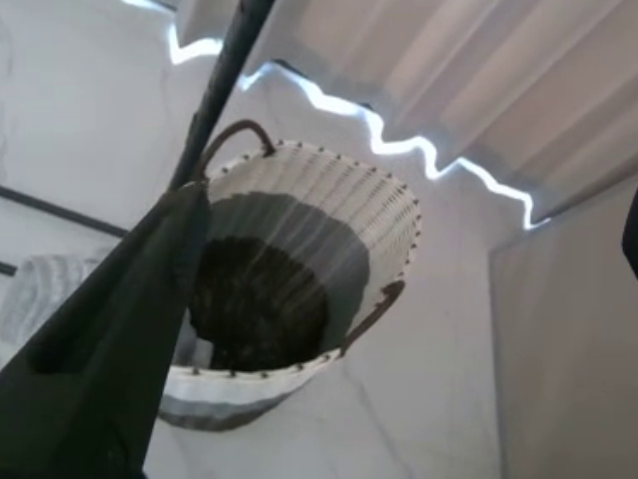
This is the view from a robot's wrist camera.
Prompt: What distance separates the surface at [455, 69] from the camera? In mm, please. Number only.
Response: 1339

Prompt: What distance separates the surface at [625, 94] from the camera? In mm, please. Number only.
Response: 1337

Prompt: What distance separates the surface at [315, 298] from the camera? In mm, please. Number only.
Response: 1134

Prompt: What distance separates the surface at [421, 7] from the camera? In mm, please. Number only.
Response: 1260

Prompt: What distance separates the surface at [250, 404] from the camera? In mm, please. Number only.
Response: 862

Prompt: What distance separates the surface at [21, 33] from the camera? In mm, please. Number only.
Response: 1265

